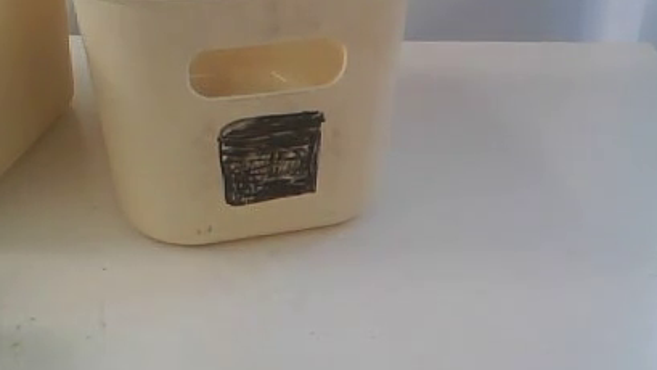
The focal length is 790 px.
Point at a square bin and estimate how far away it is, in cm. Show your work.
Position in the image: (253, 102)
Opposite edges: (90, 68), (392, 68)
Span in pixels = 392 - 90 = 302 px
True span ≈ 15.3 cm
Depth = focal length × true span / span in pixels = 790 × 15.3 / 302 = 40.0 cm
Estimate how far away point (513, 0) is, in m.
0.752
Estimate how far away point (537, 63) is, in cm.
65.7
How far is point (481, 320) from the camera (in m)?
0.396
